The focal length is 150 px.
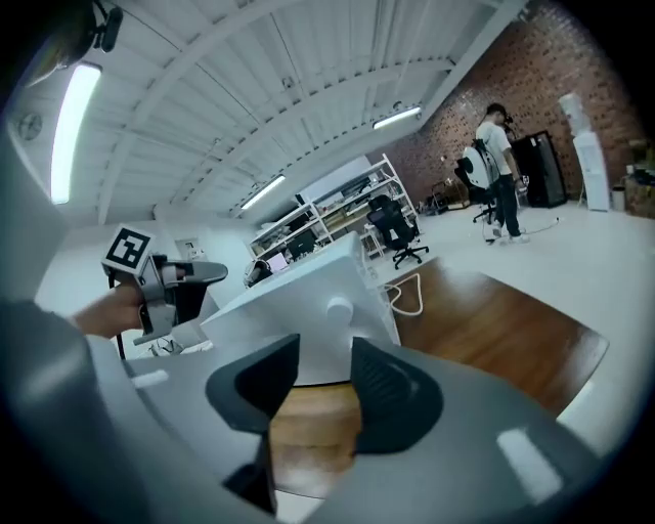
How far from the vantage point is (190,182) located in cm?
213.8

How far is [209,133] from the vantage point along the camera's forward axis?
159.2cm

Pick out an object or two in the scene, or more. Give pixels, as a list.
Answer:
- round knob (338, 307)

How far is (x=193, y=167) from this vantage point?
6.307ft
